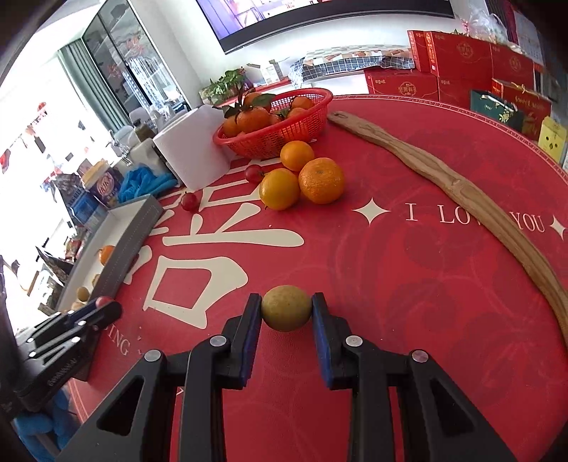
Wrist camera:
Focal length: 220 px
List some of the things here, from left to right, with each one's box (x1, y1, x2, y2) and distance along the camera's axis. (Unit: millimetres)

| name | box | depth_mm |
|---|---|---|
| gray tray | [57, 195, 163, 312] | 217 |
| white paper roll | [153, 105, 231, 191] | 238 |
| green potted plant | [200, 68, 246, 105] | 1481 |
| red plastic basket | [213, 88, 333, 160] | 230 |
| red gift box | [365, 68, 438, 101] | 830 |

